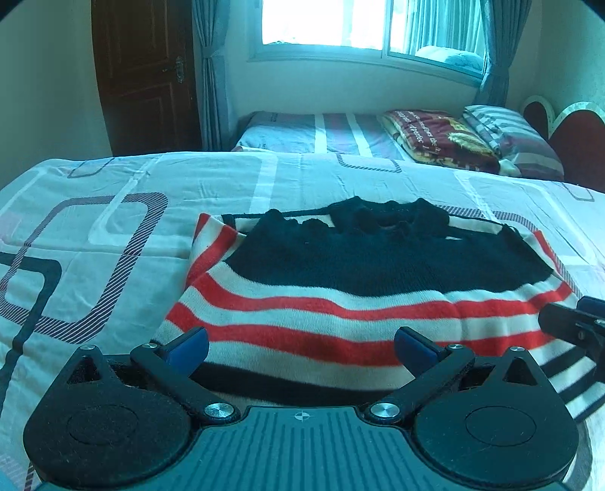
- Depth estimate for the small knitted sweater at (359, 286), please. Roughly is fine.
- 22 cm
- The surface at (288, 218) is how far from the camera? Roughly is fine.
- 31 cm
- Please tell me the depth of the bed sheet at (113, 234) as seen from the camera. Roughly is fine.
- 30 cm
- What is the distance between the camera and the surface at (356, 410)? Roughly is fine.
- 6 cm
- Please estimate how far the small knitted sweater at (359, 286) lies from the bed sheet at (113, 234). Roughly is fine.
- 30 cm
